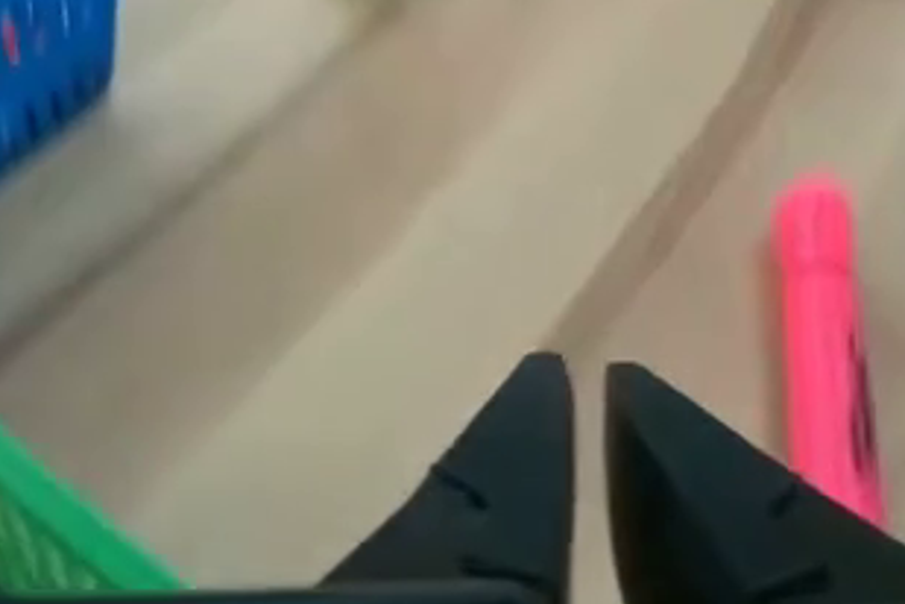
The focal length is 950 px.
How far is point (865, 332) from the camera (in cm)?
22.8
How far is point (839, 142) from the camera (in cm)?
26.8
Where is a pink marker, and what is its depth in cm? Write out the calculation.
Location: (830, 385)
Edges: (786, 358), (862, 349)
Span in pixels = √((862 - 786)² + (358 - 349)²) = 77 px
Real span ≈ 1.7 cm
Distance from the camera = focal length × real span / span in pixels = 950 × 1.7 / 77 = 21.0 cm
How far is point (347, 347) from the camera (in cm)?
20.9
